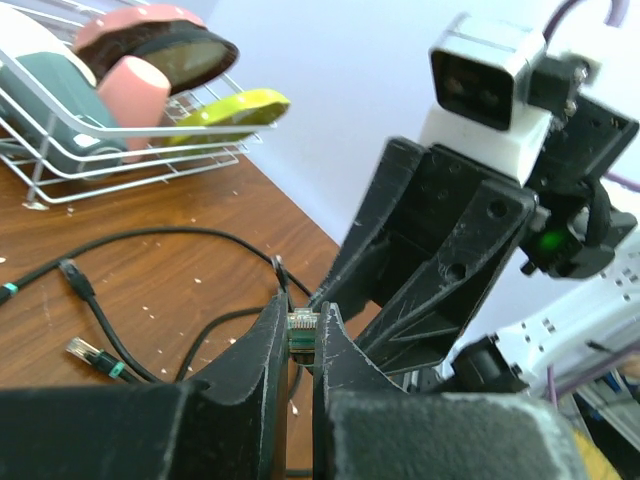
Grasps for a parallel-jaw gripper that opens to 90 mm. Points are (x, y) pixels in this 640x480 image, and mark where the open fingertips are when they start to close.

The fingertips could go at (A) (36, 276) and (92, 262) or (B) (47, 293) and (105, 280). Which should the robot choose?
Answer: B

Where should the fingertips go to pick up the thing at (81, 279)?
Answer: [[81, 323], [112, 313]]

